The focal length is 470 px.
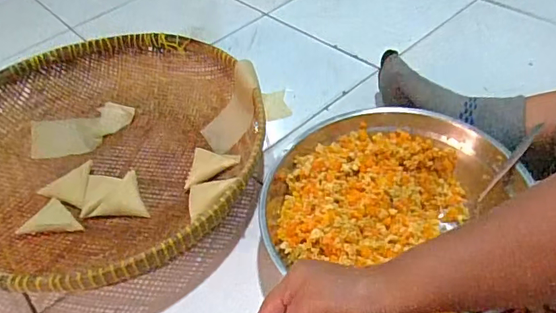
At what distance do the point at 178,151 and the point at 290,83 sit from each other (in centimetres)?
21.6

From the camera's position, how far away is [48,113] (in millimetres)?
754

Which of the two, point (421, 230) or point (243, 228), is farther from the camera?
point (243, 228)

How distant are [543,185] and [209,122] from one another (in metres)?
0.484

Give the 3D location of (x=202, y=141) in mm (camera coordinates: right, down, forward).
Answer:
(-114, -23, 711)

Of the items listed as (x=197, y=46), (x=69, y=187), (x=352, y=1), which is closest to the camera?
(x=69, y=187)

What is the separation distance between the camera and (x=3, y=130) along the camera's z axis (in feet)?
2.304

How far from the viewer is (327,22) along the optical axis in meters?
0.976

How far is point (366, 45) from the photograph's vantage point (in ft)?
3.252

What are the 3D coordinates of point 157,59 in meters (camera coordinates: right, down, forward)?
(-0.199, -0.160, 0.775)

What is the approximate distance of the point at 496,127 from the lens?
567 mm

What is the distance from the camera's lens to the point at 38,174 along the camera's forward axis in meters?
0.694

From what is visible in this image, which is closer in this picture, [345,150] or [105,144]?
[345,150]

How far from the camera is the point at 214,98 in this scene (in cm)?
75.7

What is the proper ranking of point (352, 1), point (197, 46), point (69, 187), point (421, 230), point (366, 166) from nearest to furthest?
point (421, 230), point (366, 166), point (69, 187), point (197, 46), point (352, 1)

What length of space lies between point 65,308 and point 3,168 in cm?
24.6

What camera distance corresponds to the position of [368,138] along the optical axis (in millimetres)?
599

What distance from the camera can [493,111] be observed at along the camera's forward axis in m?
0.585

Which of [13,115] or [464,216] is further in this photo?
[13,115]

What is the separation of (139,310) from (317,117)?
0.373 m

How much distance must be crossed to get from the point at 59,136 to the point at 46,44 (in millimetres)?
361

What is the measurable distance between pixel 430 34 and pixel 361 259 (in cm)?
60.7

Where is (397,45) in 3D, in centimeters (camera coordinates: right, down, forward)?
(24.9, -23.1, 96.3)
